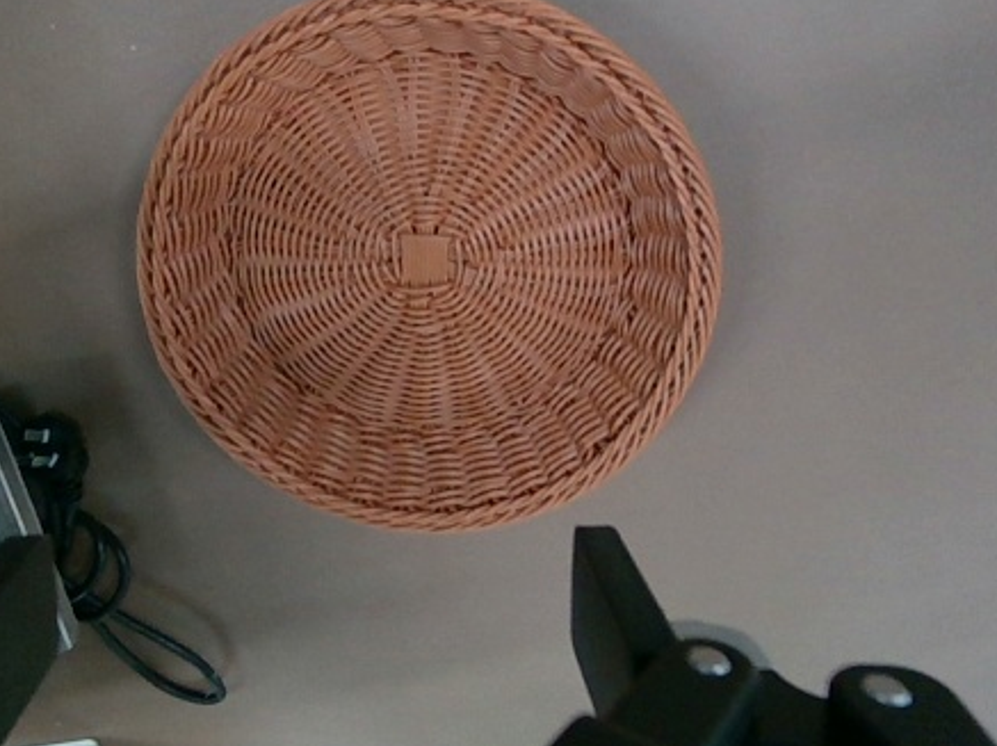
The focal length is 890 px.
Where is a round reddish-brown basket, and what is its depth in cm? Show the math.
Position in the image: (432, 254)
Edges: (140, 255), (719, 255)
Size in the image = 719 - 140 = 579 px
Physical size: about 28.6 cm
Distance from the camera = focal length * physical size / size in the image = 890 * 28.6 / 579 = 44.0 cm
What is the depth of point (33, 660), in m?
0.135
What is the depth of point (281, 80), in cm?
43.7
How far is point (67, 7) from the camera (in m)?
0.464
